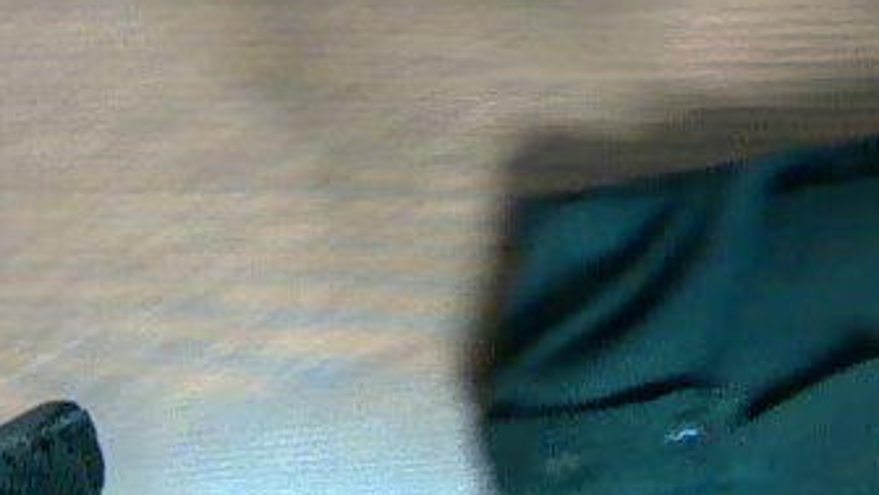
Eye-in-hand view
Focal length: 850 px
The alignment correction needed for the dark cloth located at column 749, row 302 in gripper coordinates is 9.3 cm to the right and 12.2 cm down.
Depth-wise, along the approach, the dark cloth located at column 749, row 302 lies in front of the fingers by 19.0 cm.
